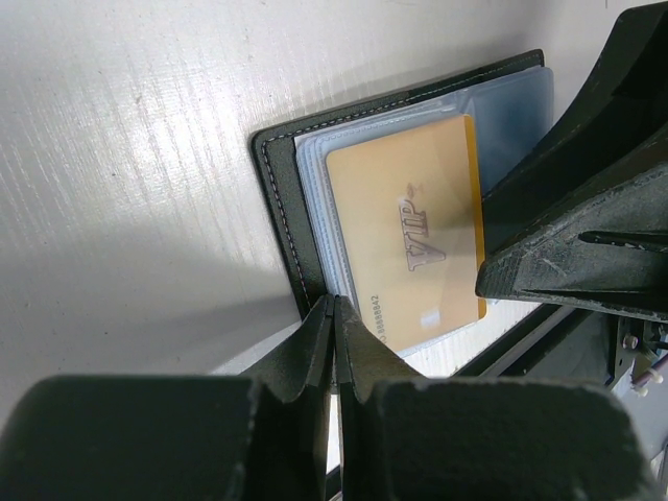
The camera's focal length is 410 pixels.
I want the one farther from the camera, point column 333, row 306 or point column 184, row 38.

point column 333, row 306

How far back from the lens is point column 565, row 67 (inches)?

8.8

Does the camera see point column 451, row 311 from a shorter distance than point column 336, row 191? True or false?

false

What's the camera's distance to point column 125, row 360 (inches)?

4.5

What's the distance to point column 468, row 122 from the camera position (inches)?

6.1

